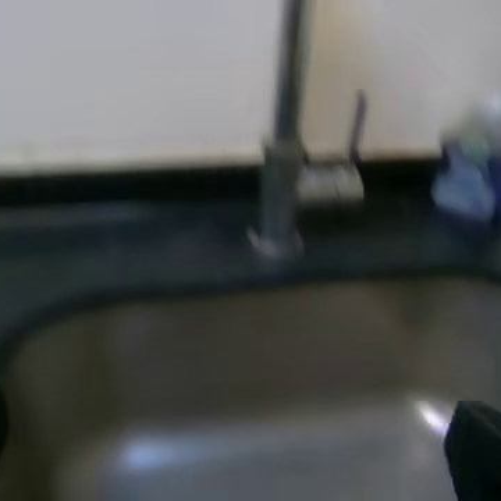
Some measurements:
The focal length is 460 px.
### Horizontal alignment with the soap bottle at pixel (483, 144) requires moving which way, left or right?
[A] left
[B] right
B

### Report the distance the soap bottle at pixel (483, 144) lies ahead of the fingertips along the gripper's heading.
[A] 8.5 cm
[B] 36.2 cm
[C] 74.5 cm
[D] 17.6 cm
B

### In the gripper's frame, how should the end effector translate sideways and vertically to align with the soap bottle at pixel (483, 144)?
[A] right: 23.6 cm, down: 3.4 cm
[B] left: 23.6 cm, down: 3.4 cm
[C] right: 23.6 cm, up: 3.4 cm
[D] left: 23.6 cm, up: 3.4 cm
A

